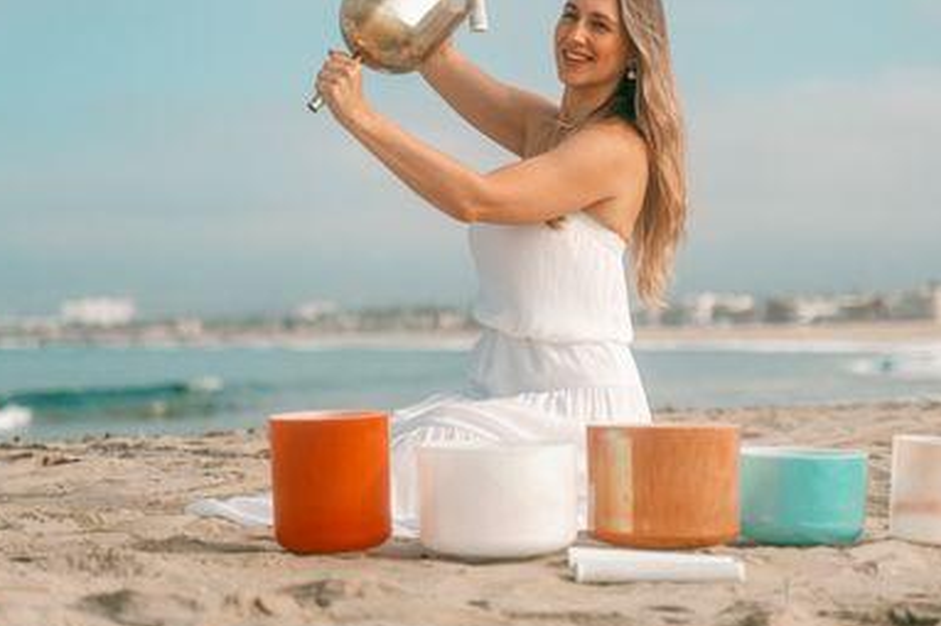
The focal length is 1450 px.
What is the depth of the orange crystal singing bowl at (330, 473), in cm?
321.1
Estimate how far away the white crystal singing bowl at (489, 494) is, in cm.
313.3
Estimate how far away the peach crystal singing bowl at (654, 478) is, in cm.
323.4
